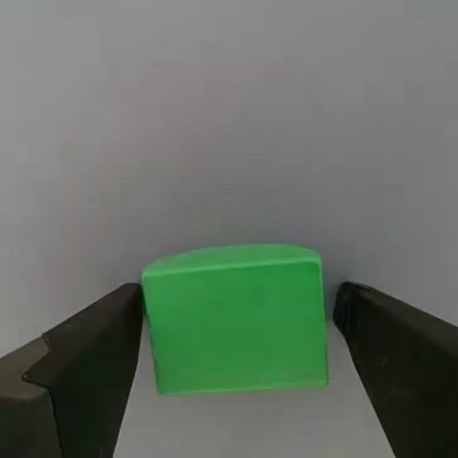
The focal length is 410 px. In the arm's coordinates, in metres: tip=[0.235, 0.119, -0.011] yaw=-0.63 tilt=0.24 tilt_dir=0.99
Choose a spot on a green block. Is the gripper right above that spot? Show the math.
Green block: at (233, 297)
Where the gripper would land: (242, 305)
Gap right in the image ≈ -0.004 m
Gap up in the image ≈ 0.007 m
Image right, in the arm's axes = (cos(yaw), sin(yaw)) = (cos(-0.63), sin(-0.63)) = (0.808, -0.589)
Image up, in the arm's axes = (-sin(yaw), cos(yaw)) = (0.589, 0.808)
Move = gap right · image right + gap up · image up = -0.004 · (0.808, -0.589) + 0.007 · (0.589, 0.808) = (0.001, 0.008) m
Target = tip + move = (0.235, 0.119) + (0.001, 0.008) = (0.236, 0.127) m
Distance to move = √(0.001² + 0.008²) = 0.008 m
Lined up (within 0.02 m)? 0.008 < 0.02, so yes
